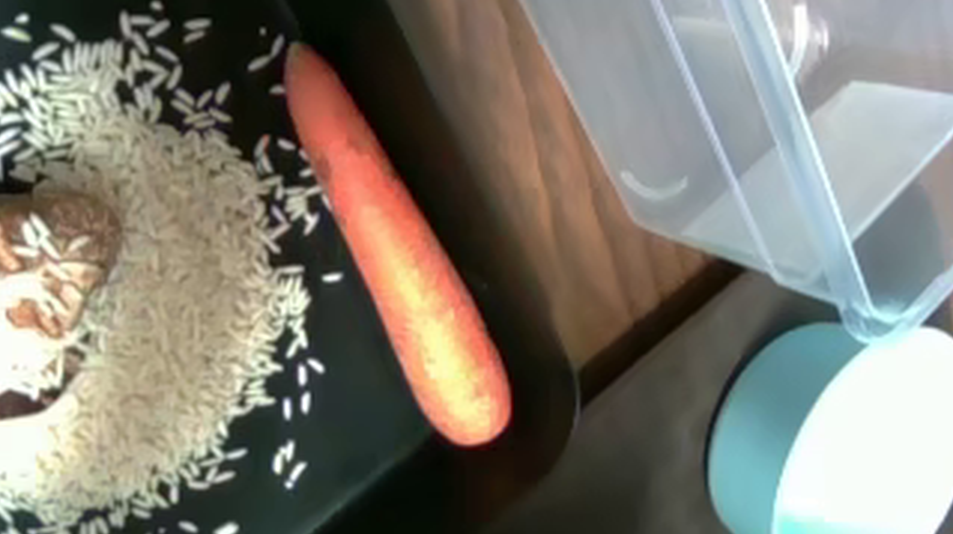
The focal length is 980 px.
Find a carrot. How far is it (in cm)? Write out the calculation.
Location: (428, 314)
Edges: (312, 51), (486, 443)
Span in the image = √((486 - 312)² + (443 - 51)²) = 429 px
Actual span ≈ 13.2 cm
Distance from the camera = focal length × actual span / span in the image = 980 × 13.2 / 429 = 30.2 cm
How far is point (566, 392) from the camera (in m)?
0.298
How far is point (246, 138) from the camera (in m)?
0.269
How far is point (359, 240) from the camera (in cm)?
28.0
